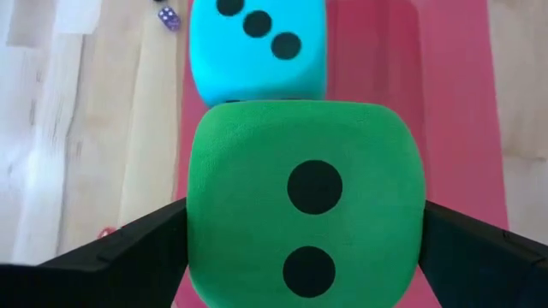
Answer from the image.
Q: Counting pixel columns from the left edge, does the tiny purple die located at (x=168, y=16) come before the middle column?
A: yes
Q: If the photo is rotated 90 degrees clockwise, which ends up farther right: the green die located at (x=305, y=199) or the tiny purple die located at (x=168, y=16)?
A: the tiny purple die
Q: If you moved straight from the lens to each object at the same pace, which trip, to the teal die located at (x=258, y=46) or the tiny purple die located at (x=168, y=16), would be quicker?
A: the teal die
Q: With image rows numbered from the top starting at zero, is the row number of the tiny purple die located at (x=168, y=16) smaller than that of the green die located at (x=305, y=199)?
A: yes
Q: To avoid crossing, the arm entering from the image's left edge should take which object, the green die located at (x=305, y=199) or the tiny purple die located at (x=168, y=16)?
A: the tiny purple die
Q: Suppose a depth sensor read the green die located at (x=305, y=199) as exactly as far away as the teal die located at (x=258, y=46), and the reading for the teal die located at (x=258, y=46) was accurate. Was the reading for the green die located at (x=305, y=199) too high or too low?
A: too high
